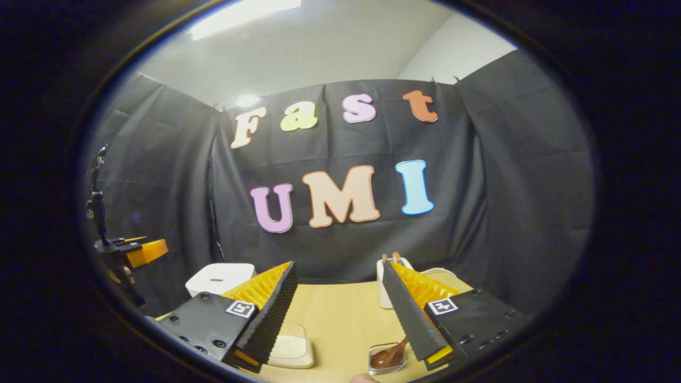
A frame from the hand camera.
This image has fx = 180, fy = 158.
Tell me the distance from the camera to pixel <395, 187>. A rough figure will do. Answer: 0.83 metres, roughly.
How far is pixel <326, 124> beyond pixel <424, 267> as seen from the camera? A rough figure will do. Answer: Looks like 0.18 metres.
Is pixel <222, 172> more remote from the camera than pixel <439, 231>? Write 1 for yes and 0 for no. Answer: 1
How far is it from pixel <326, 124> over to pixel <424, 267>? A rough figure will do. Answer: Somewhere around 1.04 metres.
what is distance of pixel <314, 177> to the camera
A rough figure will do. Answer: Looks like 0.87 metres.
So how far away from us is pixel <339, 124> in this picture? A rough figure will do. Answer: Estimated at 0.92 metres.
